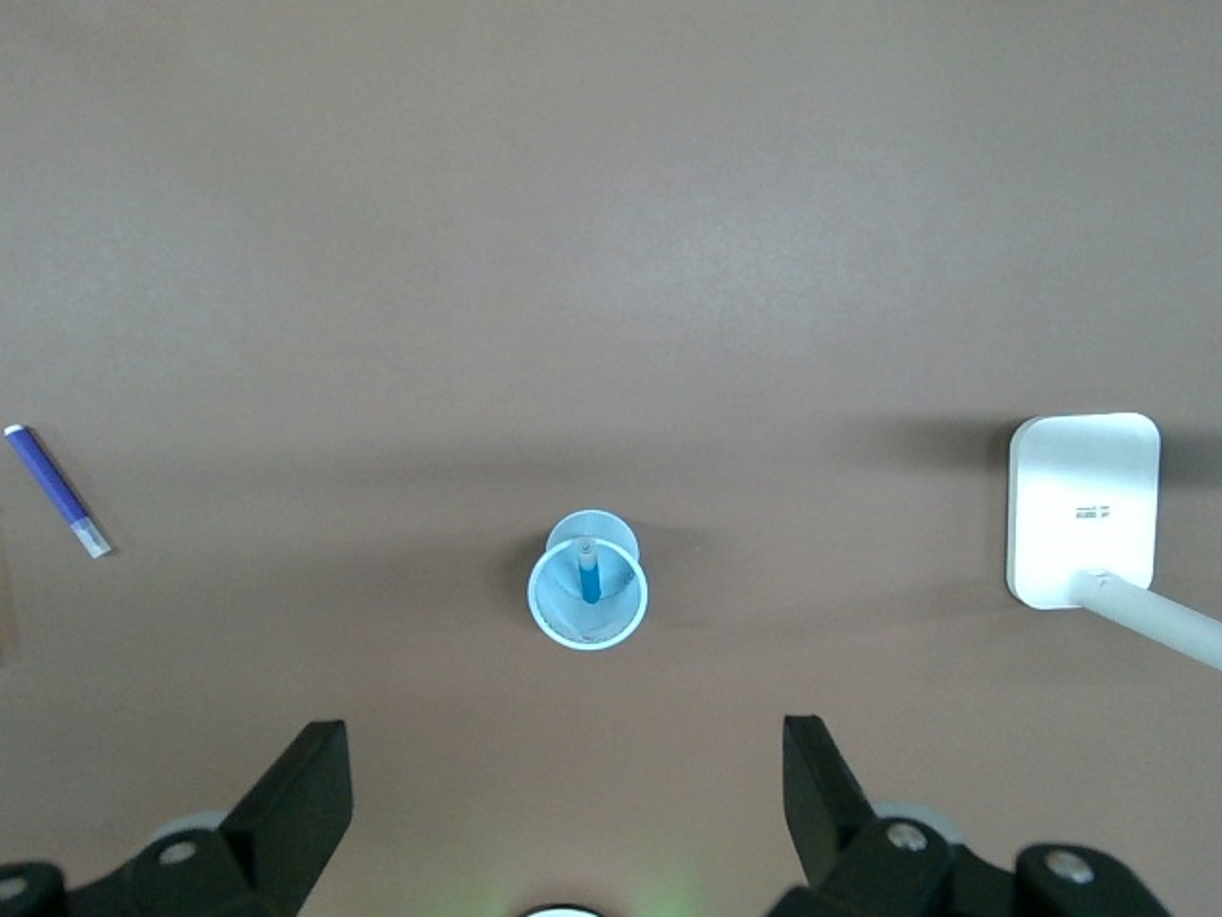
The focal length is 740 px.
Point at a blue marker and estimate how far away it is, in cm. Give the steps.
Pixel: (58, 488)
Endpoints: (12, 426), (104, 554)
Size in the image = sqrt((104 - 12)^2 + (554 - 426)^2) = 158 px
Real size: about 13.2 cm
Depth = focal length * real size / size in the image = 740 * 13.2 / 158 = 61.8 cm
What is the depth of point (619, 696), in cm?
67.5
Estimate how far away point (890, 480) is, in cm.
63.6
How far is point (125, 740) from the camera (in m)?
0.694
